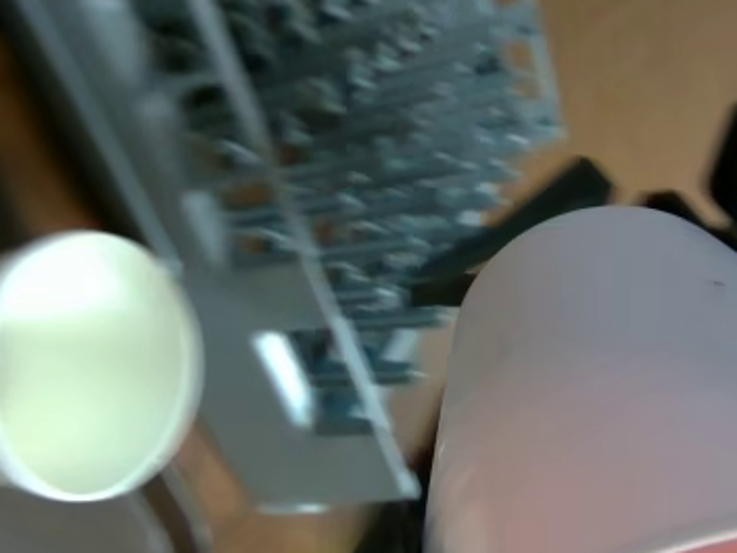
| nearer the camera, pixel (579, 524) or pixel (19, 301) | Pixel (579, 524) |
